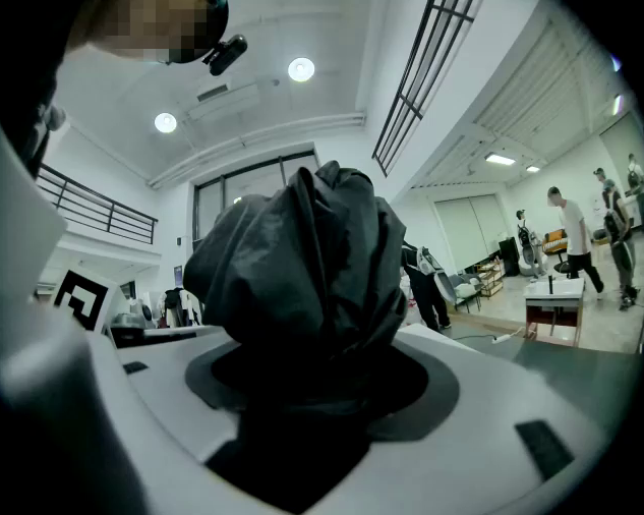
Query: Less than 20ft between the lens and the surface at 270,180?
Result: Yep
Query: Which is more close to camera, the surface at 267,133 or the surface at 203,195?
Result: surface at 267,133
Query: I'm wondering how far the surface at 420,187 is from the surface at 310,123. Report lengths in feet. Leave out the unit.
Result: 9.8
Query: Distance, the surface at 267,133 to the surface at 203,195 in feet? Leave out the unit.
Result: 7.7
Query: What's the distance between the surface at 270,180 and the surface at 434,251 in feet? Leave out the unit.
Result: 13.6
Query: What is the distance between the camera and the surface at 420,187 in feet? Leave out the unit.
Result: 10.0
